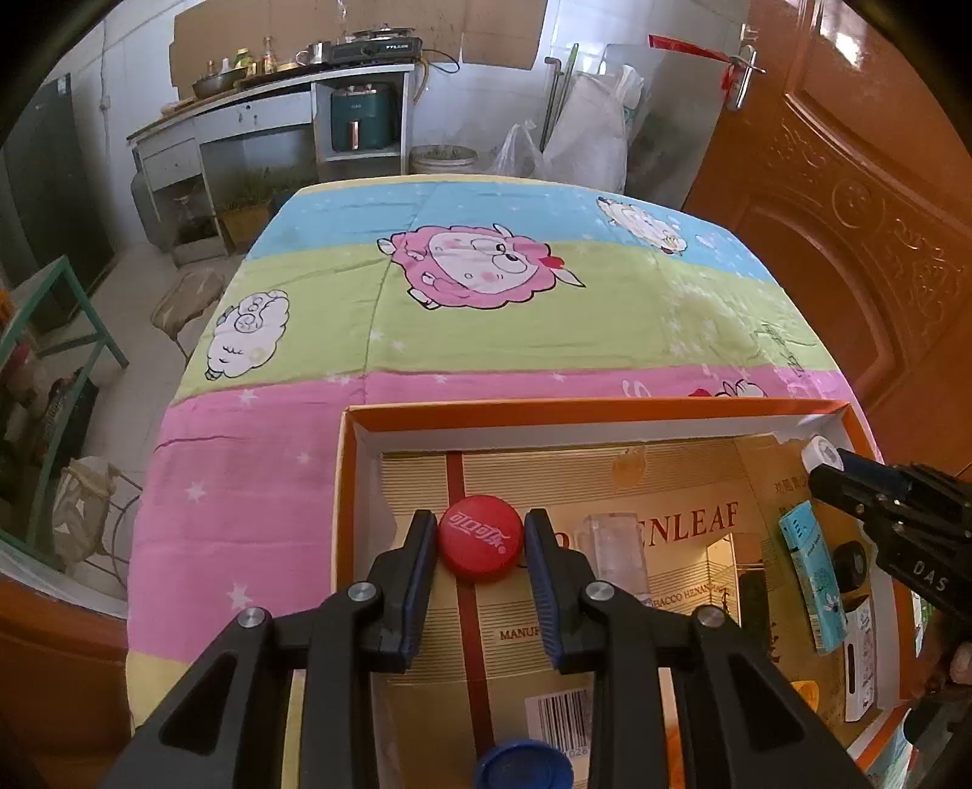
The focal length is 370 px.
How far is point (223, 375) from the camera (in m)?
0.158
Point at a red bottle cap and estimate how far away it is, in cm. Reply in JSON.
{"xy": [480, 542], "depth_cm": 11.7}
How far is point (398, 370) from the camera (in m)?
0.172
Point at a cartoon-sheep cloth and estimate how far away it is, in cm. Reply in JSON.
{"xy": [486, 316], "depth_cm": 20.0}
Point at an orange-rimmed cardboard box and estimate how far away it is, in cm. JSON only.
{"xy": [596, 408], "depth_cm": 13.4}
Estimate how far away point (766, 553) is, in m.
0.133
